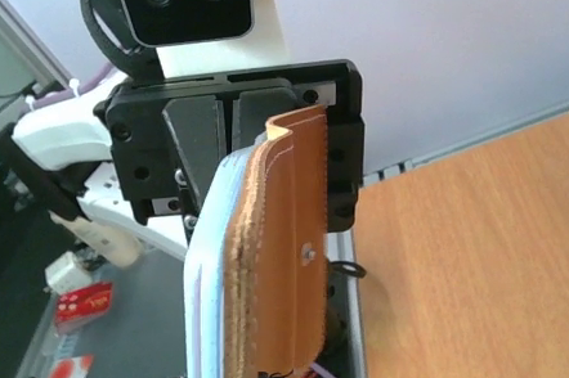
How long is the red credit card at (x=84, y=305) from one end to the other (centimeters)?
Answer:
The estimated length of the red credit card at (x=84, y=305) is 10.8 cm.
How far does the camera sit from the red credit card at (x=84, y=305) (centimeters)?
Answer:
The red credit card at (x=84, y=305) sits 80.7 cm from the camera.
Based on this photo, what's the distance between the red-and-whitish credit card at (x=68, y=372) and the red credit card at (x=84, y=305) (centimeters)?
Answer:
distance from the red-and-whitish credit card at (x=68, y=372) to the red credit card at (x=84, y=305) is roughly 10.5 cm
